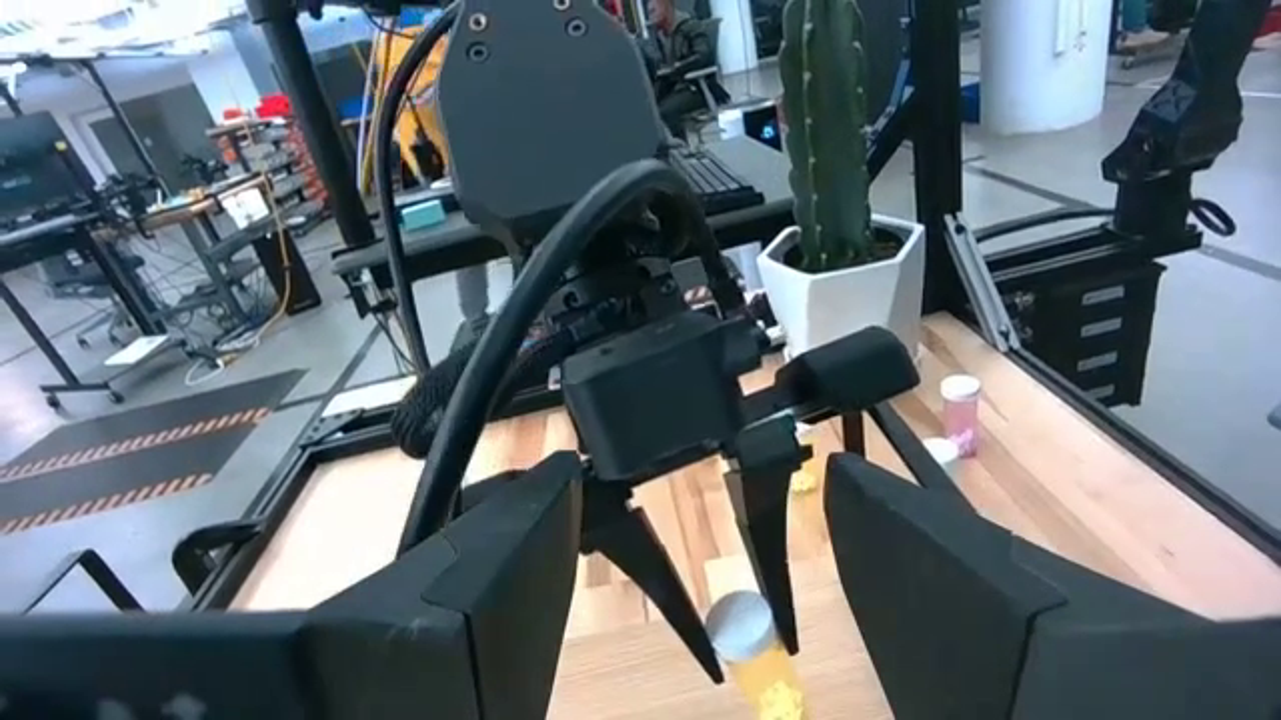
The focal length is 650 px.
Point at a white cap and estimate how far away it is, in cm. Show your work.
Position in the image: (741, 619)
Endpoints: (728, 594), (753, 657)
Size in the image = √((753 - 728)² + (657 - 594)²) = 68 px
Real size ≈ 2.5 cm
Depth = focal length · real size / size in the image = 650 · 2.5 / 68 = 23.9 cm
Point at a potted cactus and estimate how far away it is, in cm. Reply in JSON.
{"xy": [843, 263], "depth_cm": 55.7}
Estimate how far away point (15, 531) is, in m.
2.464
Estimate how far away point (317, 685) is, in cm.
3.6
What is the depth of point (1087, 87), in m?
3.700
